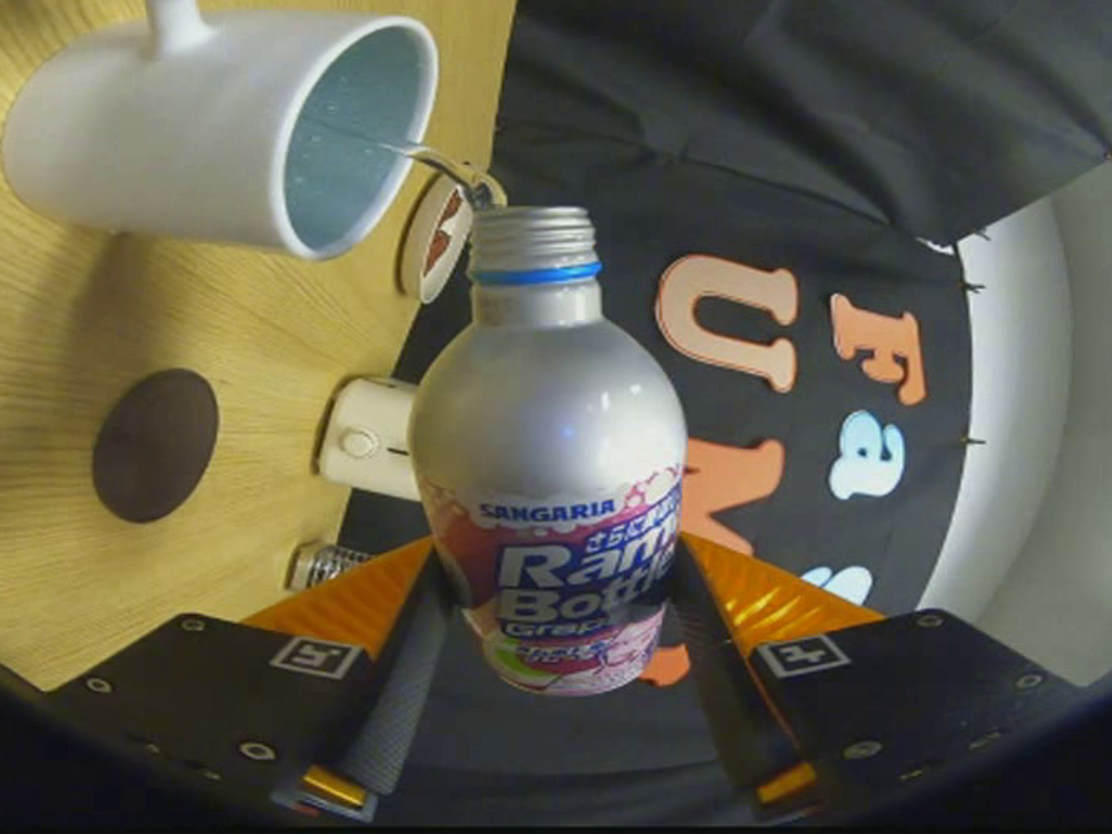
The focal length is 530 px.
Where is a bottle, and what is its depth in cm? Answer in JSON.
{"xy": [543, 408], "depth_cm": 9.7}
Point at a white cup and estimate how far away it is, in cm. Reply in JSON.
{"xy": [191, 125], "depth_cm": 7.1}
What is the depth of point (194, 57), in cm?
6.9
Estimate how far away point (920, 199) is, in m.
0.858
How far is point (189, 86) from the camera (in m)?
0.069
